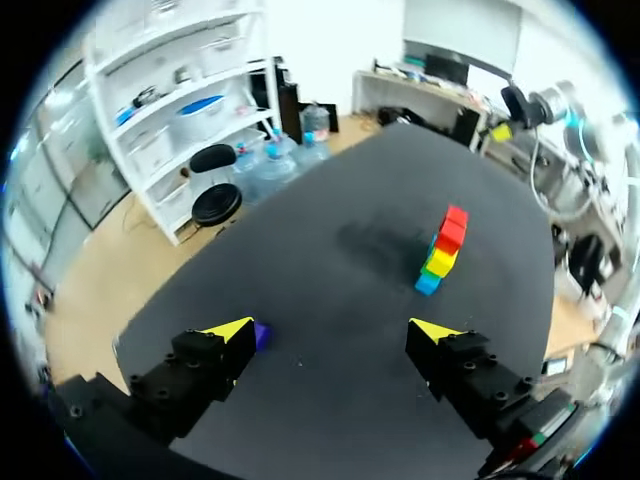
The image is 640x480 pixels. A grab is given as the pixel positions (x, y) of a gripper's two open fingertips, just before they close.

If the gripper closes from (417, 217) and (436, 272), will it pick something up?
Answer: No

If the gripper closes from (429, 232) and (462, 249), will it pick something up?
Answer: Yes

